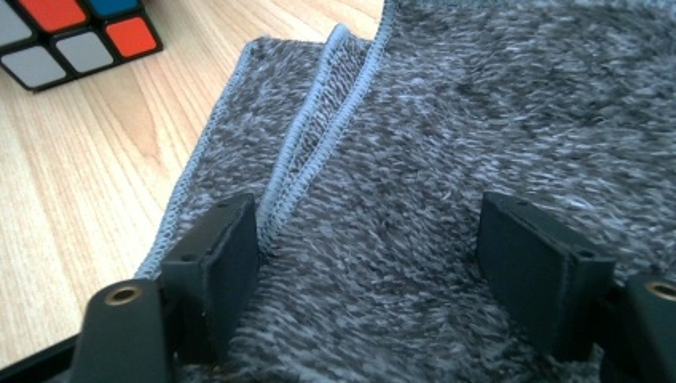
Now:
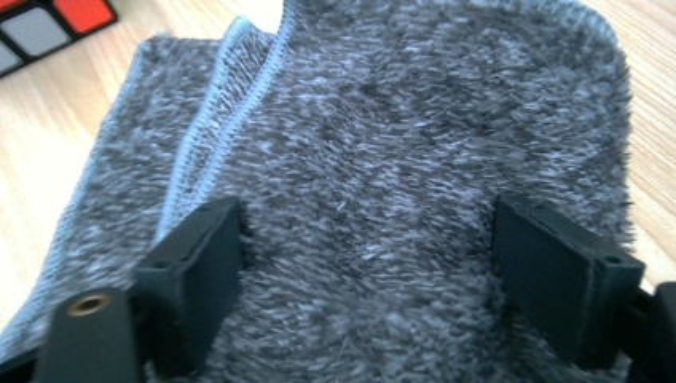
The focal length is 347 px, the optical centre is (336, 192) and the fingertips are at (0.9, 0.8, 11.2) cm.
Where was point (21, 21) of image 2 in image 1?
[73, 42]
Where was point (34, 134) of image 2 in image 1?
[85, 142]
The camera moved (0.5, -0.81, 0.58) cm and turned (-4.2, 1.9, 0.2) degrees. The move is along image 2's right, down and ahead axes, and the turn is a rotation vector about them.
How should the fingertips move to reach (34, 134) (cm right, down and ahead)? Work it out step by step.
Match in image 1: (85, 142)
Lens distortion: small
Without the rotation = (85, 142) rotated by (4.2, -1.9, -0.2) degrees = (63, 115)
Parallax in x = 63 − 34 = 29 px
Pixels from centre = 63 − 336 = -273 px
Depth = (focal length × move right − pixels from centre × move ahead) ÷ parallax = (347 × 0.5 − (-273) × 0.58) ÷ 29 = (173.5 − (-158.34)) ÷ 29 = 331.84 ÷ 29 = 11.4 cm
Right of the camera = (x − centre x) × depth ÷ focal length = (34 − 336) × 11.4 ÷ 347 = -9.9 cm
Down from the camera = (y − centre y) × depth ÷ focal length = (134 − 192) × 11.4 ÷ 347 = -1.9 cm
Offset = (right, down, depth) − fingertips = (-9.9, -1.9, 11.4) − (0.9, 0.8, 11.2) = (-10.8, -2.7, 0.2) cm
If I closed now, would that point be between the fingertips? no
